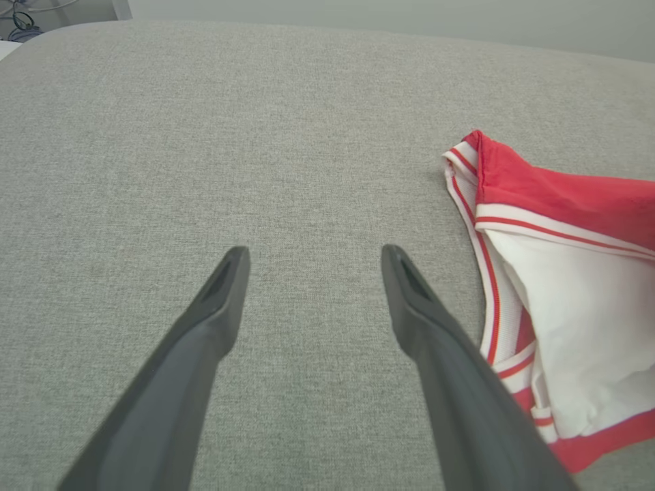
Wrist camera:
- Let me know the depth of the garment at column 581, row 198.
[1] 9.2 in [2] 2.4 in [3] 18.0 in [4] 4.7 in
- [1]
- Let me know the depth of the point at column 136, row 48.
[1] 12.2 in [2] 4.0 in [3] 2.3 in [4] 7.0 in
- [1]
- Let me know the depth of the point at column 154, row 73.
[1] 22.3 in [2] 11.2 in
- [2]
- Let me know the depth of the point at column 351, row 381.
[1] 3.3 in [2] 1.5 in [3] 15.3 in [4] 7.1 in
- [4]
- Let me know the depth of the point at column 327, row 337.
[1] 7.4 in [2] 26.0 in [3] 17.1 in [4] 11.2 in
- [1]
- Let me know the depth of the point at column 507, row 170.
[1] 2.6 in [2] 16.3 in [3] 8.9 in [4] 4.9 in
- [3]
